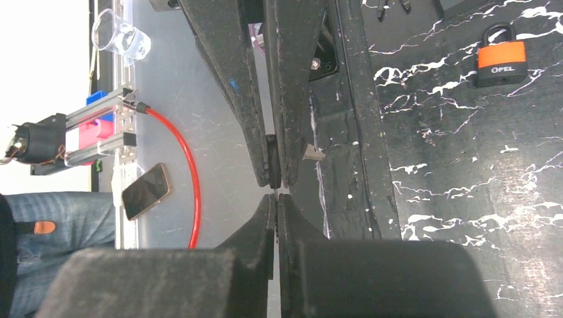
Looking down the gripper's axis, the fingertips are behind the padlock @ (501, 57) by 21 centimeters.
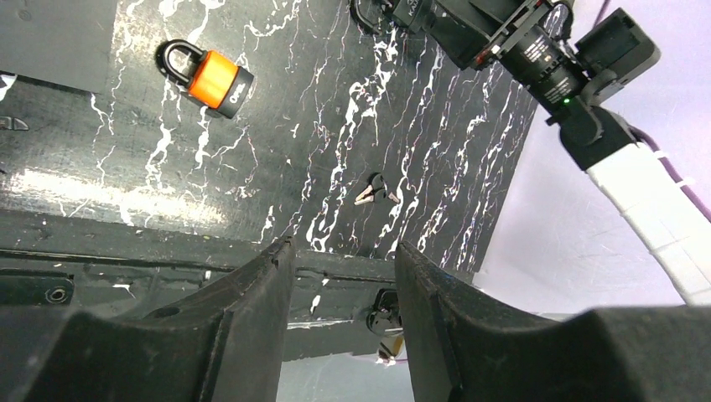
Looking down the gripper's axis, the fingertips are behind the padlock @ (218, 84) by 19 centimeters.
